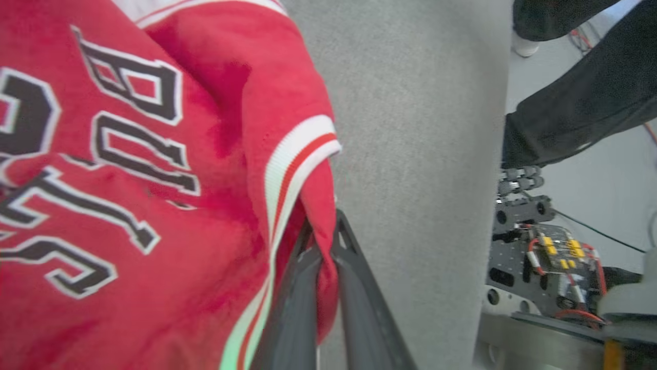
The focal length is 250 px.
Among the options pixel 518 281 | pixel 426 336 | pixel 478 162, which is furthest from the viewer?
pixel 518 281

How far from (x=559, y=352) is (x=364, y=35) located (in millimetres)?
503

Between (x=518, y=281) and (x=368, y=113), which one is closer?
(x=368, y=113)

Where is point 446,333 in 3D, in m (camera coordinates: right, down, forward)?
(0.096, 0.124, 0.197)

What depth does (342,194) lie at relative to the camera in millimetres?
185

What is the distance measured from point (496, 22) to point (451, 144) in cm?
19.3

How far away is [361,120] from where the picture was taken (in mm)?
207

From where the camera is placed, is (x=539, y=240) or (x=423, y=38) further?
(x=539, y=240)

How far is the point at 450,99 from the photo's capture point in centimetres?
25.2

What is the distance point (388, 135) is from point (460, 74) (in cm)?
12.8

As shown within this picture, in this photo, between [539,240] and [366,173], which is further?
[539,240]

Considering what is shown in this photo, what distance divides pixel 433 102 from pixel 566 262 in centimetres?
66.1

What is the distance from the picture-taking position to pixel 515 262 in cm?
57.5

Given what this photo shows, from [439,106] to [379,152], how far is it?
0.295 ft

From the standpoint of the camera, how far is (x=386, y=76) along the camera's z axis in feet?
0.747

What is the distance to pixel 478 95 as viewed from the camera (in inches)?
10.57

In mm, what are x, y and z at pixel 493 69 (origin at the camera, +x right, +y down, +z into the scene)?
(191, -124, 284)

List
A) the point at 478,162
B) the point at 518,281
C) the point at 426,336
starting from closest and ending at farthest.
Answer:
the point at 426,336
the point at 478,162
the point at 518,281

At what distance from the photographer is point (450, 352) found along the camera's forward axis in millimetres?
196

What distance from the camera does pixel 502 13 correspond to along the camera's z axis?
31.0 cm

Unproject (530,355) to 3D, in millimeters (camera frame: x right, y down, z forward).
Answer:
(312, 272, 367)

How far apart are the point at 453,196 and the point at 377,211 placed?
0.273 feet

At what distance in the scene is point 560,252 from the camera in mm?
595
